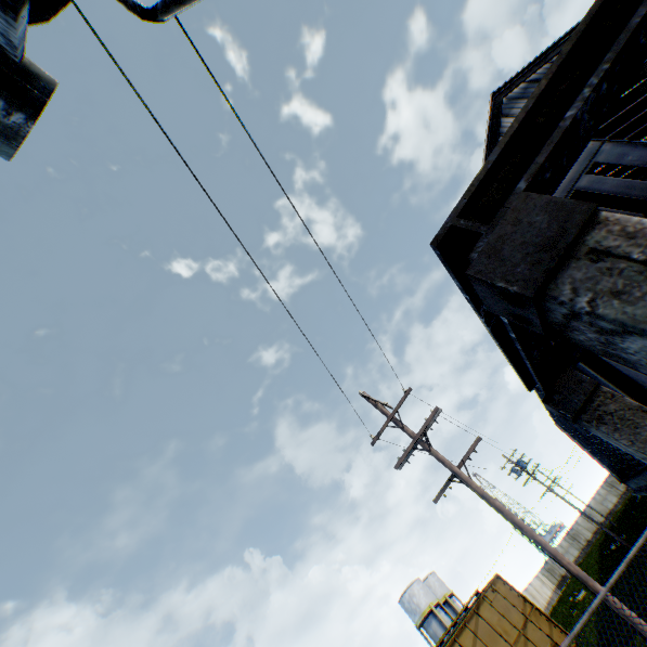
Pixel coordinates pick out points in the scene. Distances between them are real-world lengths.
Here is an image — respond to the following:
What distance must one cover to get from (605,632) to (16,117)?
25.1 meters

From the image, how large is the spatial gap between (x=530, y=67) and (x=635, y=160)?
976 cm

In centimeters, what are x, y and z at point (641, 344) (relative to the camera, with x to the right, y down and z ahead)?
(82, 5, 90)

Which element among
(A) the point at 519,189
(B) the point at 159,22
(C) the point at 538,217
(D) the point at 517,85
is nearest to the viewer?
(C) the point at 538,217

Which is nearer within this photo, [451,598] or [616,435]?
[616,435]

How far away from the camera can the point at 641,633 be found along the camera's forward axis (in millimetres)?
6979

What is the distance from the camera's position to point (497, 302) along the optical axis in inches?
49.2

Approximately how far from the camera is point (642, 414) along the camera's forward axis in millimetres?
2387

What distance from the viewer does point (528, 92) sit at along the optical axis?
20474 mm

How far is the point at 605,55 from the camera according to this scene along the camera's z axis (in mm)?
1263

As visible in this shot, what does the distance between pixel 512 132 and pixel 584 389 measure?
7.19ft

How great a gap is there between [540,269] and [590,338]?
0.27 m

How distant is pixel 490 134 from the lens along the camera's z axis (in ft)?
68.4

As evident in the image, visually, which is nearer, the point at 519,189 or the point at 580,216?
the point at 580,216

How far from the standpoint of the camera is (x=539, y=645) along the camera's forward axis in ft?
43.8

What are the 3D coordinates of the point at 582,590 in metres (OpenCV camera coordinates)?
(25.89, 26.68, 34.75)

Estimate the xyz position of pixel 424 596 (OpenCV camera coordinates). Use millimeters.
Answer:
(12681, 34490, 43736)

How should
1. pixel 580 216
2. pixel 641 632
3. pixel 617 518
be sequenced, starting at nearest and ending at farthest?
pixel 580 216 < pixel 641 632 < pixel 617 518

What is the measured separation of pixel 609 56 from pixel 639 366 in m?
1.03

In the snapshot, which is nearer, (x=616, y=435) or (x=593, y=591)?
(x=616, y=435)

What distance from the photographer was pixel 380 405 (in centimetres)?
1194

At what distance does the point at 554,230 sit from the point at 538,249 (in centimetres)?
7

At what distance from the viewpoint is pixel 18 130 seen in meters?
2.69
